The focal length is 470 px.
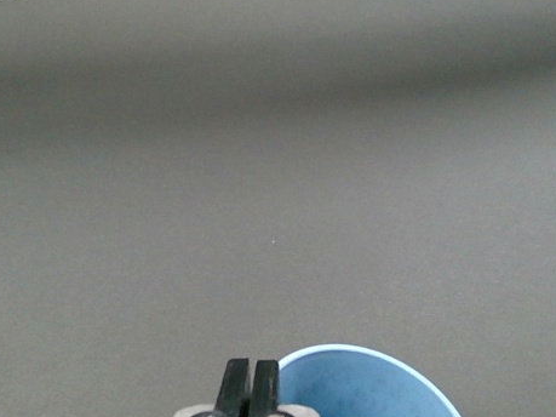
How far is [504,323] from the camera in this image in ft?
1.050

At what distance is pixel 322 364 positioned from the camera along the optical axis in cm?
19.4

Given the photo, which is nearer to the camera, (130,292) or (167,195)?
(130,292)

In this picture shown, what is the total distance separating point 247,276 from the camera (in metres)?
0.321

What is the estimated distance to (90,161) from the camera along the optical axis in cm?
36.1

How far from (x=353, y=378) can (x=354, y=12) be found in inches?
16.39

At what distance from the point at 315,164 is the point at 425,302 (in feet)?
0.452

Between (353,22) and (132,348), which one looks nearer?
(132,348)

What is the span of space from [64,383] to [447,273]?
0.263 metres

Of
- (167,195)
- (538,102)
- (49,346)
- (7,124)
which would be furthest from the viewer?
(538,102)

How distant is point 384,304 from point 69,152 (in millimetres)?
262

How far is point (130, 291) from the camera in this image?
30.6 centimetres

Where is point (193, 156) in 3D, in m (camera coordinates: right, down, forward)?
(-0.067, -0.040, 0.373)

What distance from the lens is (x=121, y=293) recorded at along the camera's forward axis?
30.5 centimetres

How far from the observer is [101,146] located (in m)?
0.370

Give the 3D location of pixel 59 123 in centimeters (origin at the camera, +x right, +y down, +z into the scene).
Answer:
(-17.4, -6.8, 37.8)

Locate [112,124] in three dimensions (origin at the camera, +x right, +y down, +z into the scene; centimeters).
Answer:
(-13.4, -6.8, 38.3)

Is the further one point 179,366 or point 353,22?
point 353,22

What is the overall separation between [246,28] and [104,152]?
0.197m

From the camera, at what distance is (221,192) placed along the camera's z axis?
1.173 feet

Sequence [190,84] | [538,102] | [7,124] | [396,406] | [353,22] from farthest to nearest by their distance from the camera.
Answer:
[353,22] > [538,102] > [190,84] > [7,124] > [396,406]

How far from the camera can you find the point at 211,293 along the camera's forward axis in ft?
1.021

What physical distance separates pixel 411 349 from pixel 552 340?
10.3cm
